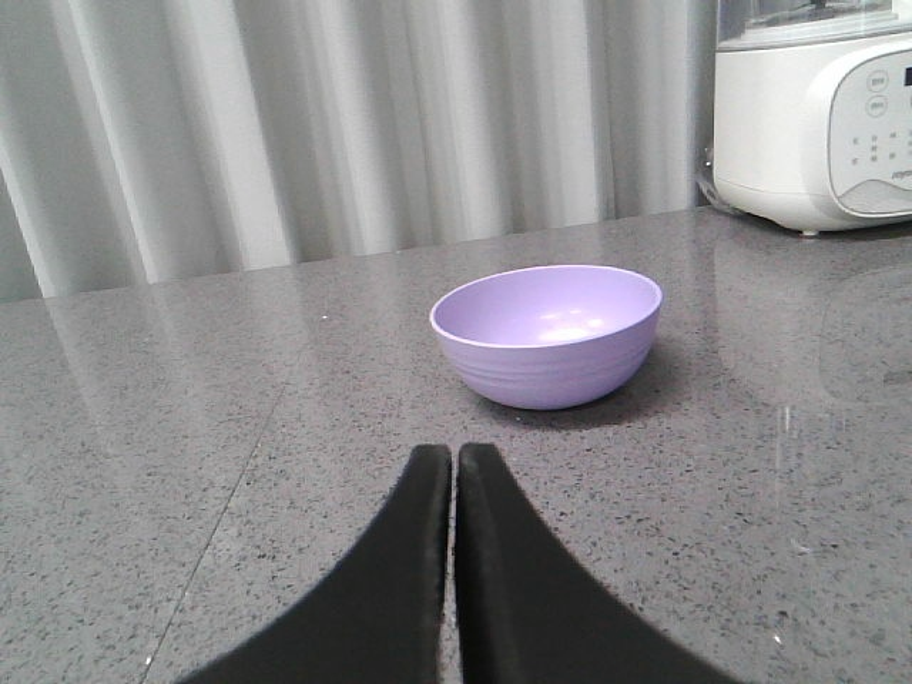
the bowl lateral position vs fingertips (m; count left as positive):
-0.046
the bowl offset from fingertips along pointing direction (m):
0.214
